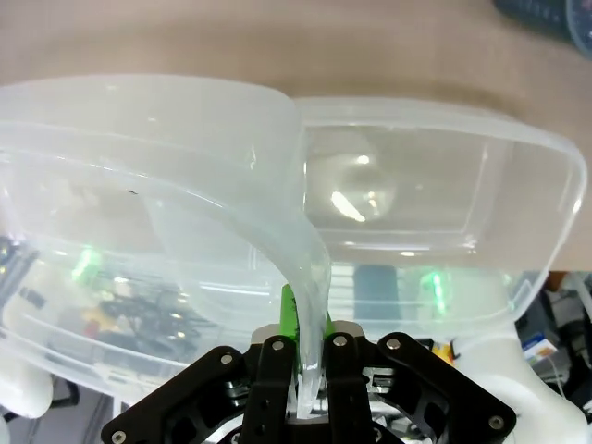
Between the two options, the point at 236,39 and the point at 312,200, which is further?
the point at 312,200

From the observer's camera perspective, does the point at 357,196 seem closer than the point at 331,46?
No

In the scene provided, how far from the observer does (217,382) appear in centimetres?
9.9

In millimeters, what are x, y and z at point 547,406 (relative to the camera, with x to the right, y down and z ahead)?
(319, 226, 298)

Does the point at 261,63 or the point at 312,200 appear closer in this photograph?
the point at 261,63

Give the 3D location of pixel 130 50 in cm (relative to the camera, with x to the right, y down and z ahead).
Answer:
(-15.0, -16.2, 24.9)

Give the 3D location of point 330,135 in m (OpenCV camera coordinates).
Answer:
(0.030, -0.082, 0.287)

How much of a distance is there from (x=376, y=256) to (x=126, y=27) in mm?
348

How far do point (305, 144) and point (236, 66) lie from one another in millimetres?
93

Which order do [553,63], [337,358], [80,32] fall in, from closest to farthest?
[337,358]
[553,63]
[80,32]

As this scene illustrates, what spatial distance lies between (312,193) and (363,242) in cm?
8.1

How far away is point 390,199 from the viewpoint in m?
0.32

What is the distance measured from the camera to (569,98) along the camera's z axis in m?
0.22

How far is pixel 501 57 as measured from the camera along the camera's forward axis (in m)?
0.22

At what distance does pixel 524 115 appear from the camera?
24.5 cm

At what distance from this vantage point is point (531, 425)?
0.965ft

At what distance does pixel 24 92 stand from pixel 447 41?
43.6 cm

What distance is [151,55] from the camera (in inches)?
9.93

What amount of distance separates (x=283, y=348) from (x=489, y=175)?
27.8 cm

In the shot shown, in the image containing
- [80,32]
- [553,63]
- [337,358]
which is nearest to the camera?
[337,358]

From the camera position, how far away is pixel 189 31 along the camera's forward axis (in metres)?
0.24

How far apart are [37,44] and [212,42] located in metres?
0.21

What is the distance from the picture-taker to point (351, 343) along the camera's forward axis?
11.3 cm
